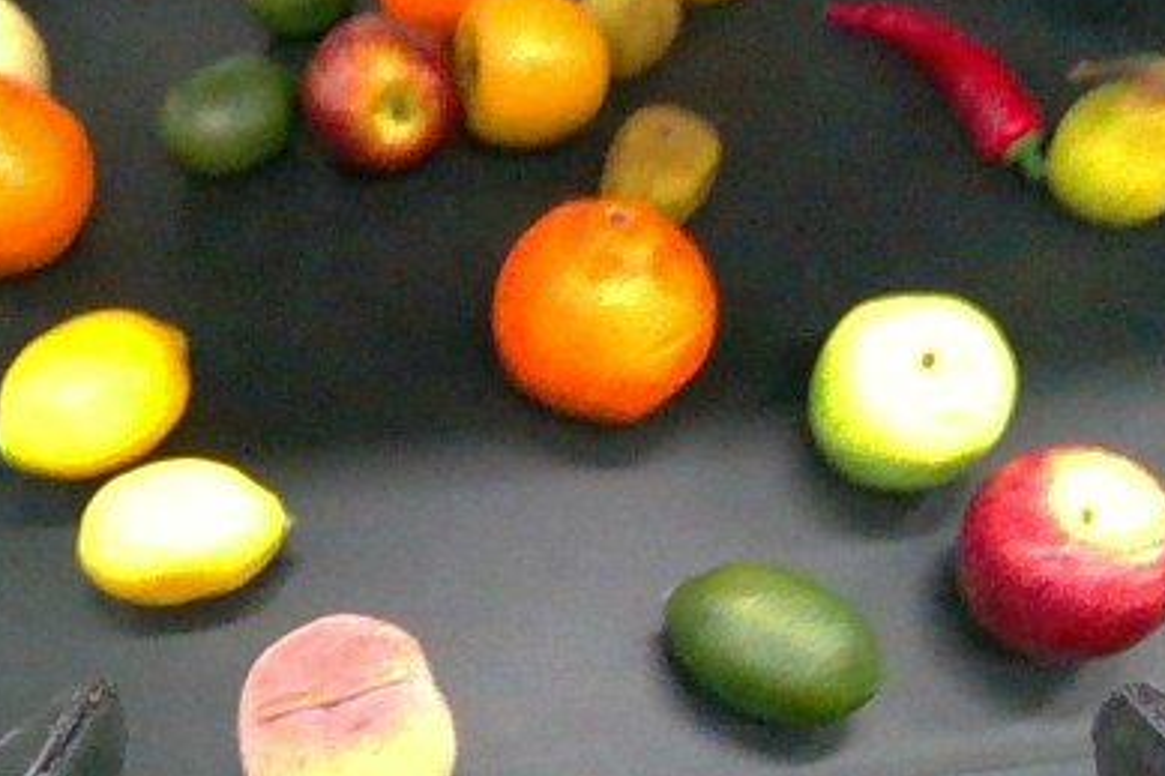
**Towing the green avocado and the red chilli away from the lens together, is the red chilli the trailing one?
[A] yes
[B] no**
[B] no

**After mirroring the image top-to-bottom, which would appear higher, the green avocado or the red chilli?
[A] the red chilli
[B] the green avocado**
[B] the green avocado

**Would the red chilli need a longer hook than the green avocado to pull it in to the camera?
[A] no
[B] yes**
[B] yes

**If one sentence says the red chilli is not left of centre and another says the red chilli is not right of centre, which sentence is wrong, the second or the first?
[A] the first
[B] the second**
[B] the second

